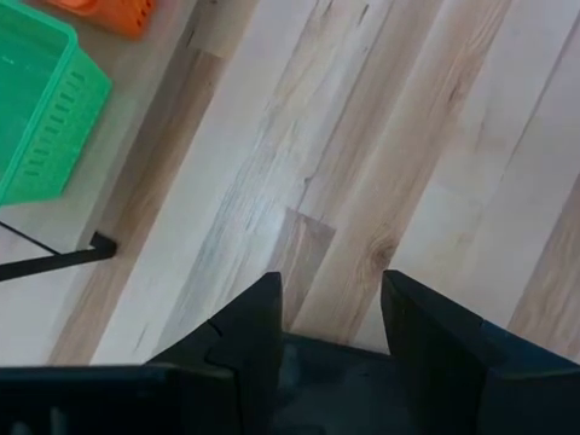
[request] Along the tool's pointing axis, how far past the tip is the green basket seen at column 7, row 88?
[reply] Approx. 207 millimetres.
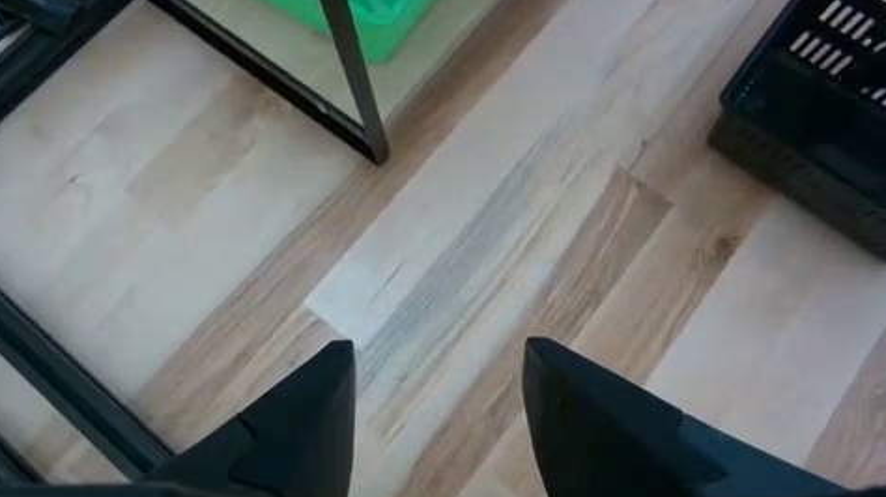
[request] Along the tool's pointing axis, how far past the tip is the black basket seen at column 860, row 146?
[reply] Approx. 272 millimetres.
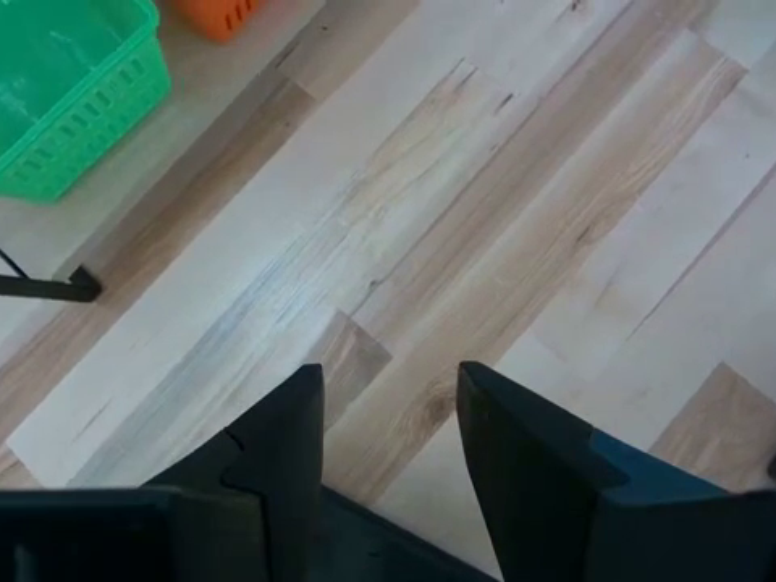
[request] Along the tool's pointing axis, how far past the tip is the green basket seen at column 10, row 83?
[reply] Approx. 214 millimetres.
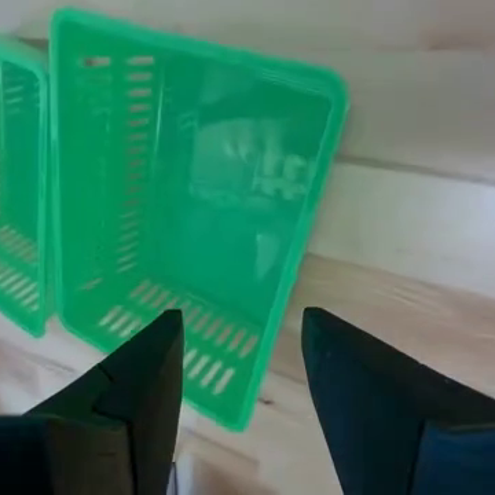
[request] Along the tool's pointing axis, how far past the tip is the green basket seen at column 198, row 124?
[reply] Approx. 121 millimetres.
